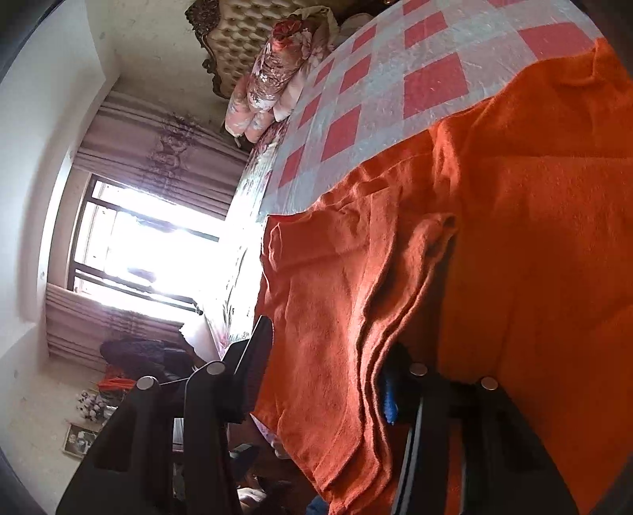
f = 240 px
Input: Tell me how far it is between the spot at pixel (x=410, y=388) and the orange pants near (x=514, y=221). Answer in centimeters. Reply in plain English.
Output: As the crow flies, the spot at pixel (x=410, y=388) to the orange pants near (x=514, y=221) is 7.2 centimeters.
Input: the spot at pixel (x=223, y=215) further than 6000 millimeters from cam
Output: no
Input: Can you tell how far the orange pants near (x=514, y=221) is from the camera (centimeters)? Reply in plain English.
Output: The camera is separated from the orange pants near (x=514, y=221) by 6.9 centimeters.
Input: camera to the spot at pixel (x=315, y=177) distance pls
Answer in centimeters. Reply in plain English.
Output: Along the camera's viewing axis, the spot at pixel (x=315, y=177) is 23.4 centimeters out.
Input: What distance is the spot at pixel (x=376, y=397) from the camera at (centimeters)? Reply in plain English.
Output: The depth of the spot at pixel (x=376, y=397) is 8.2 centimeters.
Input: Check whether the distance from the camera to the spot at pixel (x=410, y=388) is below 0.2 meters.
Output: yes
